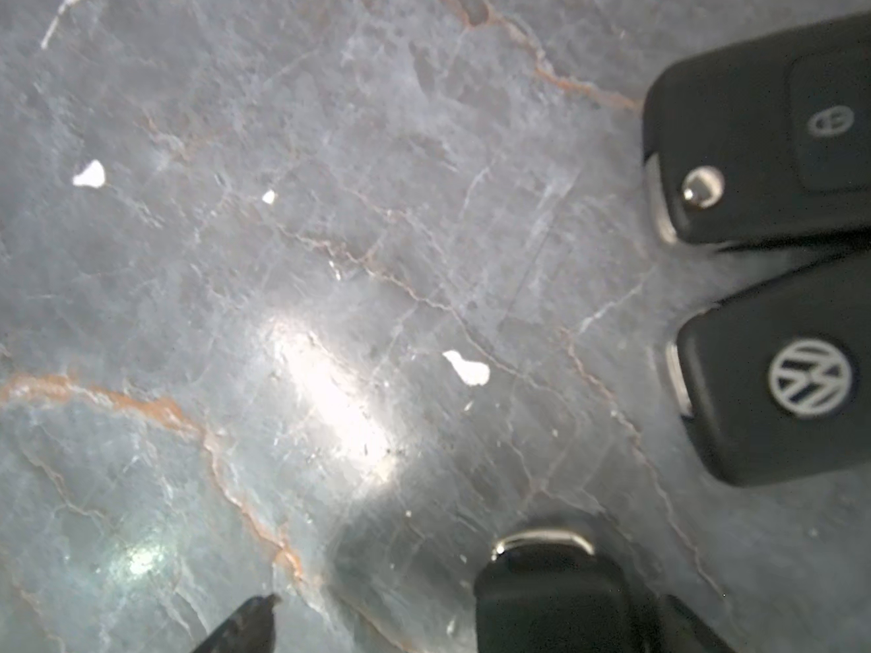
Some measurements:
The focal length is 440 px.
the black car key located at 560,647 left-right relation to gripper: Right
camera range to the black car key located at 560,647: 8.5 centimeters
